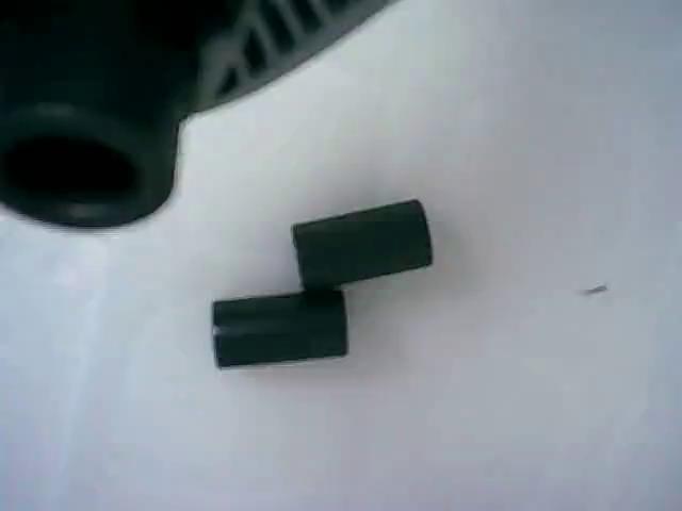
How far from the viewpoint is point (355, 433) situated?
0.885ft

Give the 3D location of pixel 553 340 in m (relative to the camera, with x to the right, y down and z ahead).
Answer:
(0.131, 0.055, 0.290)

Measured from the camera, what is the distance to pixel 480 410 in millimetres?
278

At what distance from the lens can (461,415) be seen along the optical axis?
27.6 cm

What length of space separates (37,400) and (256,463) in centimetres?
12.4

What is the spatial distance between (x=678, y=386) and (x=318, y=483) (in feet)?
0.72

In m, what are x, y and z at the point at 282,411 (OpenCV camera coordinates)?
(-0.029, 0.091, 0.271)

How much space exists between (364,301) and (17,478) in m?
0.21

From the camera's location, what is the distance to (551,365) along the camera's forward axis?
0.29m

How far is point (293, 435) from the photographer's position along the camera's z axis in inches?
10.54

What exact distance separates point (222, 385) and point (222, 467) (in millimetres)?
42

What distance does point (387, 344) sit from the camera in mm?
284

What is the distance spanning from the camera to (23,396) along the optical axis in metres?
0.26

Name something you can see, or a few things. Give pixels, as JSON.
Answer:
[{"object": "held sleeve", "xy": [79, 160]}]

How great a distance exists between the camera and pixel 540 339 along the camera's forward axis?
29.0cm
